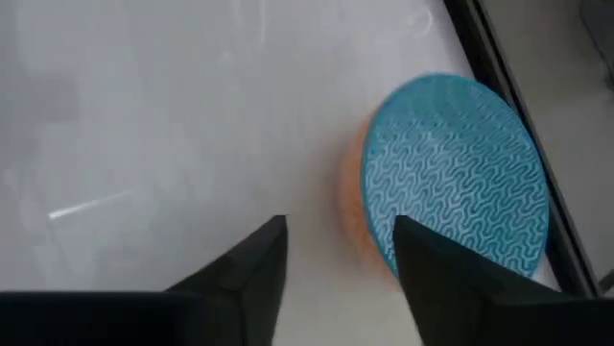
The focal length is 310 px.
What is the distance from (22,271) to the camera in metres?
0.136

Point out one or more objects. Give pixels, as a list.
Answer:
- bright blue bowl (451,164)
- salmon-orange bowl (348,208)

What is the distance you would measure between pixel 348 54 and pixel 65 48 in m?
0.165

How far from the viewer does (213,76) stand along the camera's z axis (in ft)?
0.596

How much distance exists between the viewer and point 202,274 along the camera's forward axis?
65 millimetres

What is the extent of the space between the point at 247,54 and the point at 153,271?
0.134m

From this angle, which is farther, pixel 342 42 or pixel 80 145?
pixel 342 42

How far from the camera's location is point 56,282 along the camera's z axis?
140mm

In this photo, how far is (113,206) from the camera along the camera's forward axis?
6.01 inches

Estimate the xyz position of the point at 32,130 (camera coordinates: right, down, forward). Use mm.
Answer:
(-130, -21, 145)

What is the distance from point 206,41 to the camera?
0.183 meters

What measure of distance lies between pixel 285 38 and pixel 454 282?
7.16 inches

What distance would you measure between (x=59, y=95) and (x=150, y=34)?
0.185 feet

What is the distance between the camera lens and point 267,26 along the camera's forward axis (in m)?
0.200

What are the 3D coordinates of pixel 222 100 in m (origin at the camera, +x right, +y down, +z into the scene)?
(-0.050, -0.043, 0.181)

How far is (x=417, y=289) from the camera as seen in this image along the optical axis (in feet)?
0.278

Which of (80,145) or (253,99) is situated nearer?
(80,145)

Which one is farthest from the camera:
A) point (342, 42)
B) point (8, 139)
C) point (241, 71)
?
point (342, 42)
